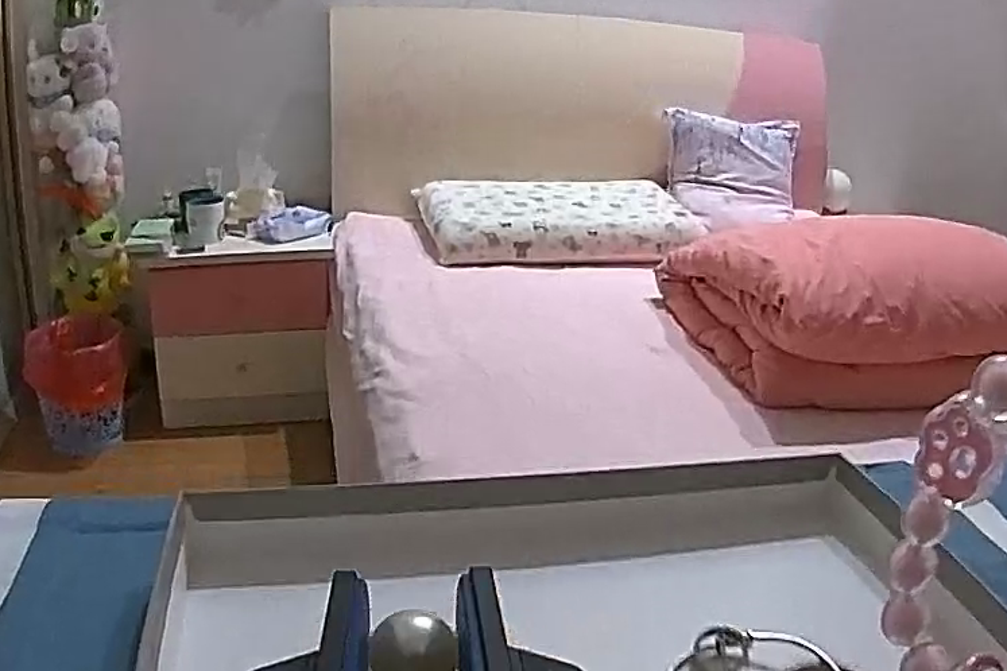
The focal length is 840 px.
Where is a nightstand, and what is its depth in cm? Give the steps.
Pixel: (239, 311)
Opposite edges: (232, 238), (242, 424)
Apparent size = √((242 − 232)² + (424 − 238)²) = 186 px
Real size ≈ 46.1 cm
Distance = focal length × real size ÷ apparent size = 840 × 46.1 ÷ 186 = 208.2 cm
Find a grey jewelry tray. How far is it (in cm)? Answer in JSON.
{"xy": [614, 567], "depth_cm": 35.6}
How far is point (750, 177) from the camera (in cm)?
210.8
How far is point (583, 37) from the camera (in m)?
2.068
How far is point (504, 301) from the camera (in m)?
1.610
